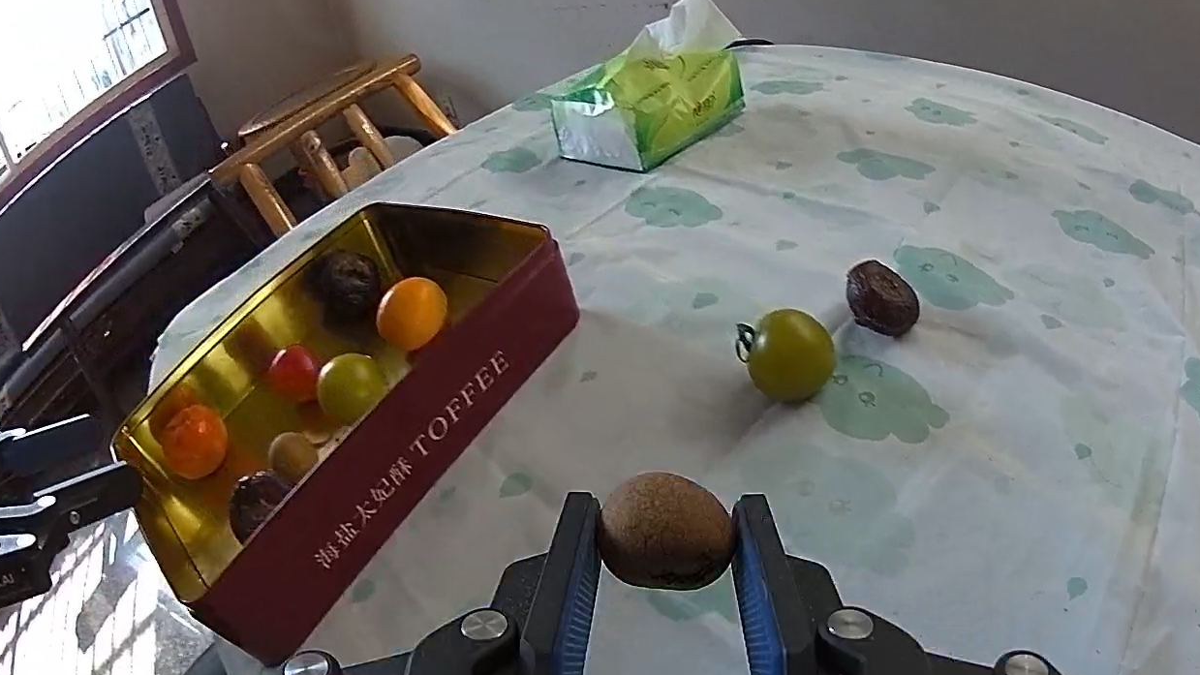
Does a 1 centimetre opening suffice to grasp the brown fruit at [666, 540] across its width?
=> no
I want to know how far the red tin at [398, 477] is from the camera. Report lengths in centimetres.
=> 22.0 centimetres from the camera.
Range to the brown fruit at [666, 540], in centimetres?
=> Looks like 10.7 centimetres.
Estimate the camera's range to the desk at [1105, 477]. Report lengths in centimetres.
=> Estimated at 18.3 centimetres.
